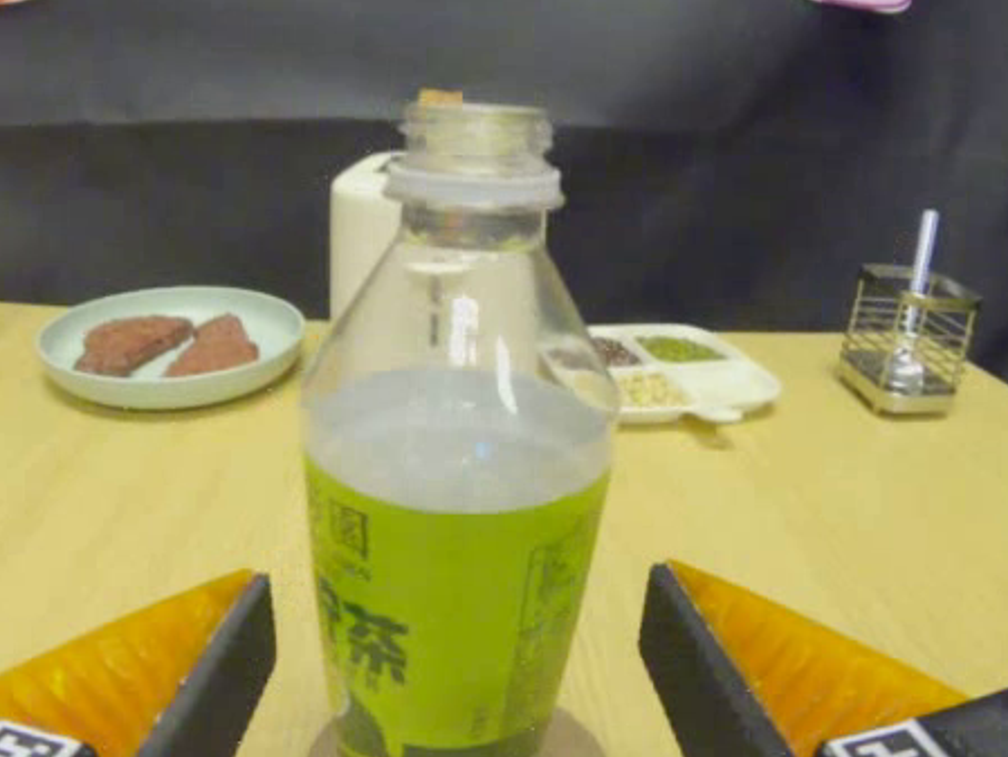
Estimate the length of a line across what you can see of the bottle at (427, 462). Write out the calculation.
Physical span ≈ 5.5 cm
Opposite edges: (306, 471), (608, 451)
Span in pixels = √((608 − 306)² + (471 − 451)²) = 303 px
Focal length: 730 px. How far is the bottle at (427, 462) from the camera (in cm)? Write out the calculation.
Distance from the camera = focal length × physical span / span in pixels = 730 × 5.5 / 303 = 13.3 cm
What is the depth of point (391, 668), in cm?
13.0
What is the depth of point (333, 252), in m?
0.427
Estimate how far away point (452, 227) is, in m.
0.128
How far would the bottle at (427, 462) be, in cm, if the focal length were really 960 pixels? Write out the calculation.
Distance from the camera = focal length × physical span / span in pixels = 960 × 5.5 / 303 = 17.4 cm
